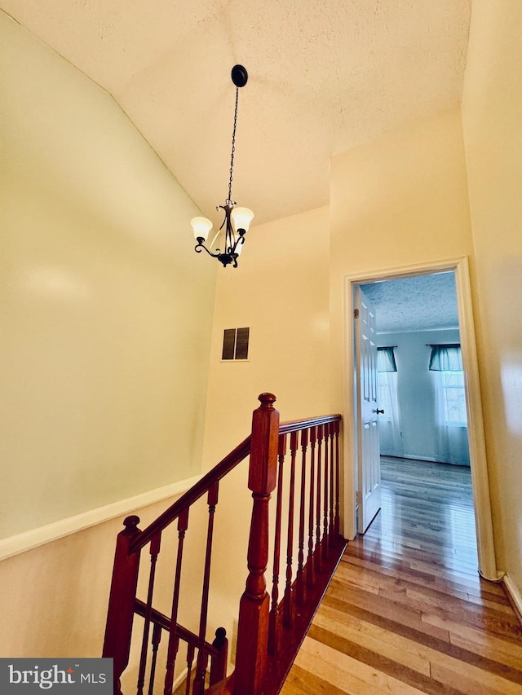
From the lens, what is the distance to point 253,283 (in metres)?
3.61

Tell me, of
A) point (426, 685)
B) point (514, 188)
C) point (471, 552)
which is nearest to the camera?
point (426, 685)

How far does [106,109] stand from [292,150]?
5.90 feet

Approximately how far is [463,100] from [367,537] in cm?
357

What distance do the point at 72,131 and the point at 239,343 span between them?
251 centimetres

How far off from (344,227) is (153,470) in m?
3.13

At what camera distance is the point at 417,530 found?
235 centimetres

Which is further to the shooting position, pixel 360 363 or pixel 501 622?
pixel 360 363

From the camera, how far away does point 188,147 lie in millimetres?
3006

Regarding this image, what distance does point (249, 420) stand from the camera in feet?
10.8

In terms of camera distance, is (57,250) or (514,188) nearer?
(514,188)

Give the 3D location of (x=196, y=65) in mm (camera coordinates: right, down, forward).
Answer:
(-549, -2389, 2332)

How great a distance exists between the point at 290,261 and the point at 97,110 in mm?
2317

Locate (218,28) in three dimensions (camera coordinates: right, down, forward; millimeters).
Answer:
(-321, -2446, 2107)

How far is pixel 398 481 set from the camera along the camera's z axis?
4.00 meters

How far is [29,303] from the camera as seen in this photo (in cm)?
200

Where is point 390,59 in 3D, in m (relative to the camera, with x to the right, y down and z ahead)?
(1.00, -2.23, 2.13)

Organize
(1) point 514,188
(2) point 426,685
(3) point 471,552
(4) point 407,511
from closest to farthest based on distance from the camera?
(2) point 426,685 → (1) point 514,188 → (3) point 471,552 → (4) point 407,511

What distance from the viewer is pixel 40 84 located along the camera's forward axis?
2107mm

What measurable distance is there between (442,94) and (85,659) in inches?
197

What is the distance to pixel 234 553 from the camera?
3.07 m

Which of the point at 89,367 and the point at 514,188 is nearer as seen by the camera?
the point at 514,188

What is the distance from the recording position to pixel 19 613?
1.87 meters
